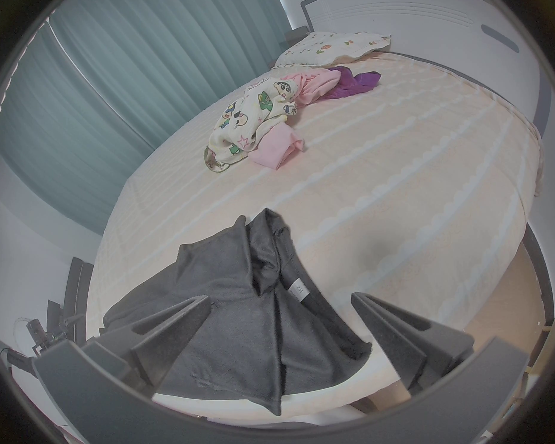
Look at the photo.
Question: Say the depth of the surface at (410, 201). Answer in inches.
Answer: Its depth is about 6.0 inches.

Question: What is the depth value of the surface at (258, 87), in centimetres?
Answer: The camera is 25.4 centimetres from the surface at (258, 87).

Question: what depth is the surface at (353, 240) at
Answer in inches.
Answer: Approximately 6.4 inches.

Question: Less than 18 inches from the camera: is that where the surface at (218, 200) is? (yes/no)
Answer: Yes.

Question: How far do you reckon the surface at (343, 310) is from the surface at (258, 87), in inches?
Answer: 15.7 inches or so.

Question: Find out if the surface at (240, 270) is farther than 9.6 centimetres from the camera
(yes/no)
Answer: Yes.

